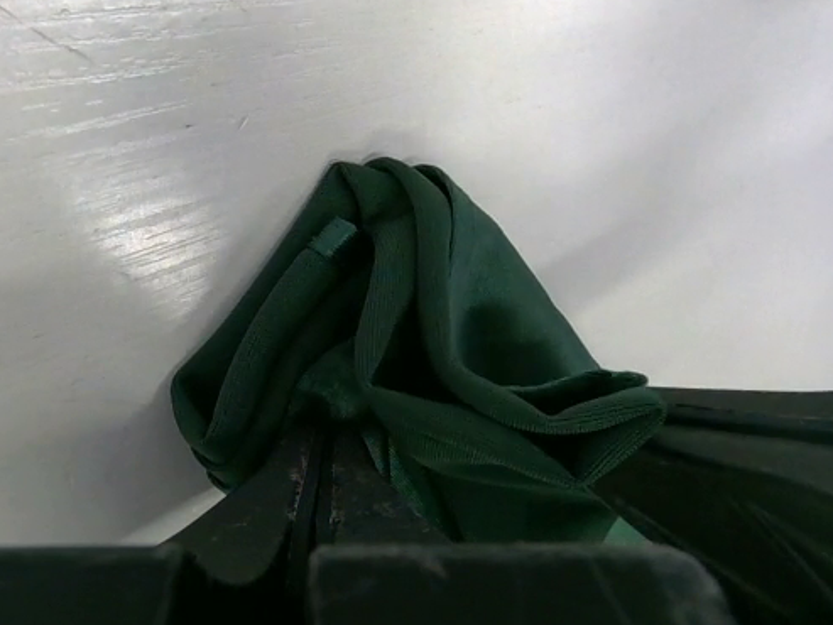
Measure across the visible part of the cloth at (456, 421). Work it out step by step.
Physical size ~ 9.3 cm
Edge pixels: (259, 275), (606, 533)
Size in the image = sqrt((606 - 259)**2 + (533 - 275)**2) = 432 px
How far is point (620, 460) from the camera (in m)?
0.118
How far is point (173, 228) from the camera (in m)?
0.117
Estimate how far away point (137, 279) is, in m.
0.117
